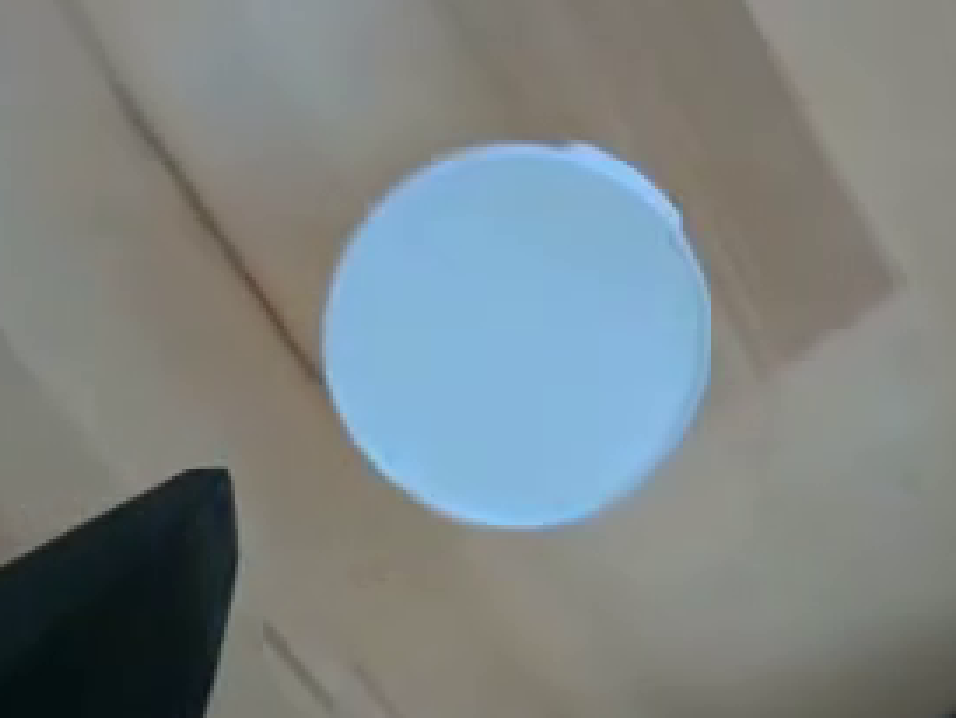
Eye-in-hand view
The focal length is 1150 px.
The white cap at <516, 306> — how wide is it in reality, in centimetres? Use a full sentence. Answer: A gripper closing on the white cap at <516, 306> needs an opening of about 4.6 cm.
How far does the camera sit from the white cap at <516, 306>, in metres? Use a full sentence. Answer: The camera is separated from the white cap at <516, 306> by 0.137 m.
